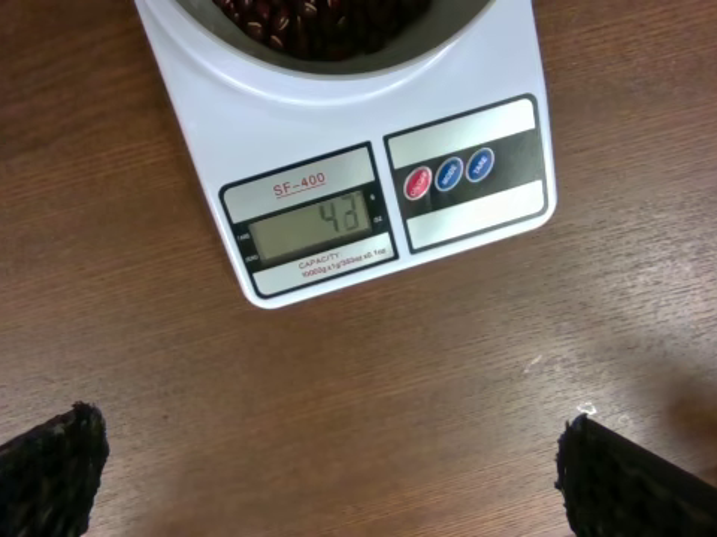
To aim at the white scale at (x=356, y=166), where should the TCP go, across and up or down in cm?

Right 0.7 centimetres, up 2.0 centimetres

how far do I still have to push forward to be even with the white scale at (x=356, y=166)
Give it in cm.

13.7 centimetres

